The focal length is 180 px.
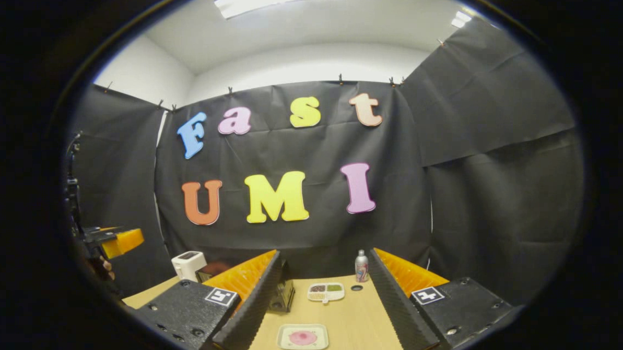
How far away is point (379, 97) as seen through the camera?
0.993 metres

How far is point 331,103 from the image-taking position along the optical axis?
100.2cm

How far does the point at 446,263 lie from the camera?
61.2 centimetres

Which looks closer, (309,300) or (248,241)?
(309,300)

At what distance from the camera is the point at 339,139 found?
95.0 centimetres

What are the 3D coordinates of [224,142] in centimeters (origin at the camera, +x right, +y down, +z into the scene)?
(-54.0, -23.1, 98.1)

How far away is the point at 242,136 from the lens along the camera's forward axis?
0.984 metres

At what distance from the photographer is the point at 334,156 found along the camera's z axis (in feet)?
3.074

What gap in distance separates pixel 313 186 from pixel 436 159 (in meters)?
0.697

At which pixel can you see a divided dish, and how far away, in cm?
(325, 291), 58.5 cm

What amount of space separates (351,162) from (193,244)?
1103 mm

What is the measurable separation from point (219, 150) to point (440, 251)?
1456mm

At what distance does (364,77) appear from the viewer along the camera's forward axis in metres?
1.157

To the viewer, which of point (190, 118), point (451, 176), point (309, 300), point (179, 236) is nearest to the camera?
point (309, 300)

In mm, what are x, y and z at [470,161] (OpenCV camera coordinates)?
(690, -83, 533)

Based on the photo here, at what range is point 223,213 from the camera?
0.903 metres

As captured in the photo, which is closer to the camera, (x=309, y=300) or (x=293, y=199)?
(x=309, y=300)

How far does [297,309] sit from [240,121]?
1.154 m
